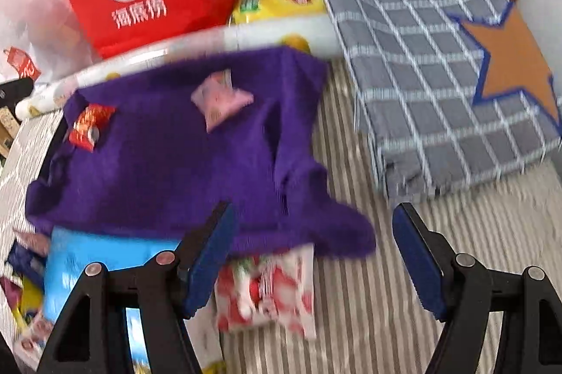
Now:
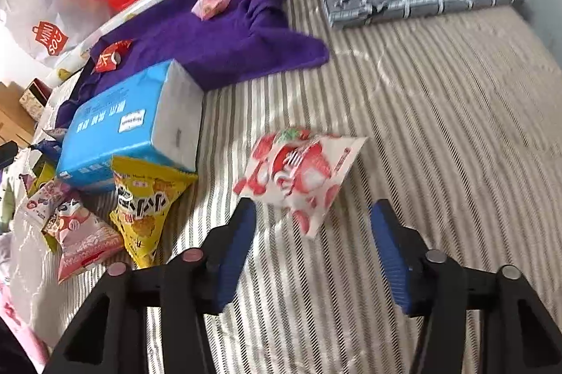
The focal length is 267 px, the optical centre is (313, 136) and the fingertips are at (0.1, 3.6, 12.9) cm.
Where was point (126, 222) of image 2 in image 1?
out of view
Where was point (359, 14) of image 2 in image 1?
[420, 199]
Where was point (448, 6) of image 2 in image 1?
[502, 176]
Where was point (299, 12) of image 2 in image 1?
[336, 152]
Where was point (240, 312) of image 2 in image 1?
out of view
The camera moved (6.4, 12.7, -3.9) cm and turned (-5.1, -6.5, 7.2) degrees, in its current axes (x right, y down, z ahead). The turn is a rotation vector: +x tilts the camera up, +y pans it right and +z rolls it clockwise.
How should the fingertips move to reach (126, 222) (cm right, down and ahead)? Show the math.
Same point in image 1: out of view, so can't triangulate
Depth by eye ≈ 14.3 cm
Right of the camera ≈ -12.8 cm
Down from the camera ≈ 5.9 cm
Offset = (right, down, depth) - fingertips = (-12.8, 5.9, 14.3) - (0.1, 3.6, 12.9) = (-12.9, 2.3, 1.4) cm
Between the fingers? no
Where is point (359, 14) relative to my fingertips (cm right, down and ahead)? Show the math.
Same point in image 1: (420, 199)
Lens distortion: too large to triangulate
Depth by eye ≈ 21.8 cm
Right of the camera ≈ 4.1 cm
Down from the camera ≈ -10.9 cm
Offset = (right, down, depth) - fingertips = (4.1, -10.9, 21.8) - (0.1, 3.6, 12.9) = (4.0, -14.5, 8.9) cm
Between the fingers? no
